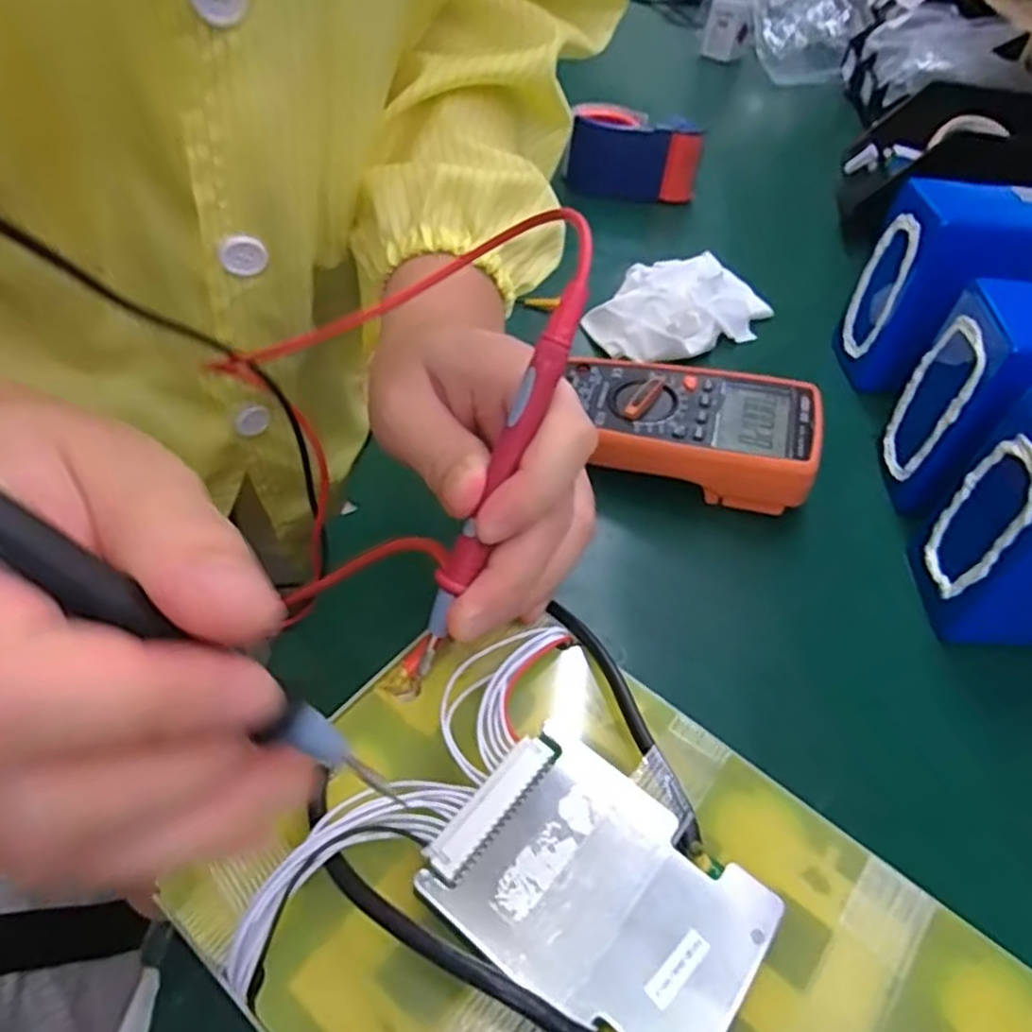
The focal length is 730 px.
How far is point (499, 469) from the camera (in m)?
0.220
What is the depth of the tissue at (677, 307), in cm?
62.1
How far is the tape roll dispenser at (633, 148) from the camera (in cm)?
80.2
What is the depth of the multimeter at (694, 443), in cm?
50.8
